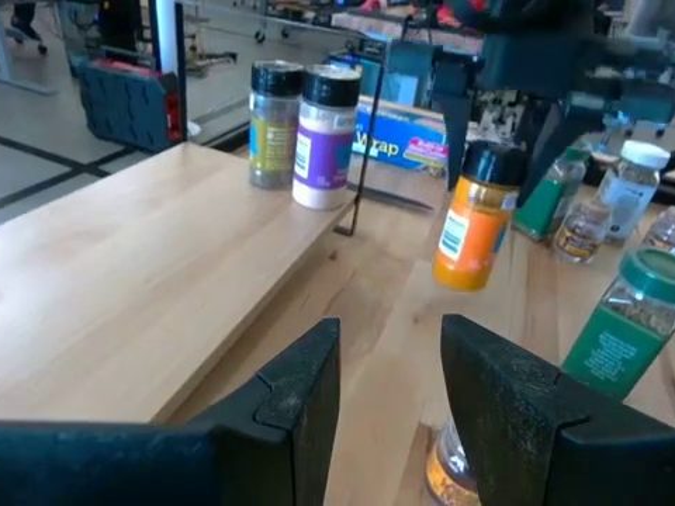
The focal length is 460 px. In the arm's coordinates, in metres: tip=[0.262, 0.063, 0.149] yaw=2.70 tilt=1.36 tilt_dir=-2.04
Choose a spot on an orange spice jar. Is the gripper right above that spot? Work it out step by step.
Orange spice jar: at (468, 229)
Going straight down, the gripper lands: below the picture
Error right in the picture ≈ 0.090 m
Error up in the picture ≈ 0.212 m
Picture right, in the arm's axes = (cos(yaw), sin(yaw)) = (cos(2.70), sin(2.70)) = (-0.904, 0.427)
Picture up, in the arm's axes = (-sin(yaw), cos(yaw)) = (-0.427, -0.904)
Move = error right × picture right + error up × picture up = 0.090 × (-0.904, 0.427) + 0.212 × (-0.427, -0.904) = (-0.172, -0.153) m
Goal = tip + move = (0.262, 0.063) + (-0.172, -0.153) = (0.090, -0.090) m
Distance to move = √((-0.172)² + (-0.153)²) = 0.230 m
Lined up (within 0.02 m)? 0.230 ≥ 0.02, so no
